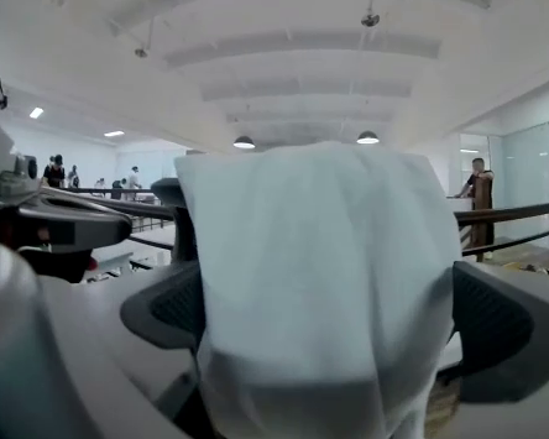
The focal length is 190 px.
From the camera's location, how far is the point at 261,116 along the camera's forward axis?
5549 mm

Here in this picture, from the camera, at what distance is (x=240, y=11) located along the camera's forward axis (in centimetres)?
193.0

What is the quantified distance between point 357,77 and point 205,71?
143.65 inches

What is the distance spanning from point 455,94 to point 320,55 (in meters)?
2.717

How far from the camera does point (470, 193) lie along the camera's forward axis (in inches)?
80.17

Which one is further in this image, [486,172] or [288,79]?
[288,79]

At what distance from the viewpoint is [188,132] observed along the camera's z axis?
18.398ft

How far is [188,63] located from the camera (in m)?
3.368

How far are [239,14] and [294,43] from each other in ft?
3.822

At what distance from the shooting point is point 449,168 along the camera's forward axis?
2704mm

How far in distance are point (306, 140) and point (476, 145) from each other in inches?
225.92

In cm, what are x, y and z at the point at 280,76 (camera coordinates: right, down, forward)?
(-3.9, -331.7, 362.5)

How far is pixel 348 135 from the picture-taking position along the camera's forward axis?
603.6cm

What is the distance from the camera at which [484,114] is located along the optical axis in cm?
125.5

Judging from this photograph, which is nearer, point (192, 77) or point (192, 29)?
point (192, 29)

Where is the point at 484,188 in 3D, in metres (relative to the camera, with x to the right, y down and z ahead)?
(3.108, -0.286, 1.689)

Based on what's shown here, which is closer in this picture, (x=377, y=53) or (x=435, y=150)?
(x=377, y=53)

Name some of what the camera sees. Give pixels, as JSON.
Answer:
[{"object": "white garment", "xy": [322, 287]}]
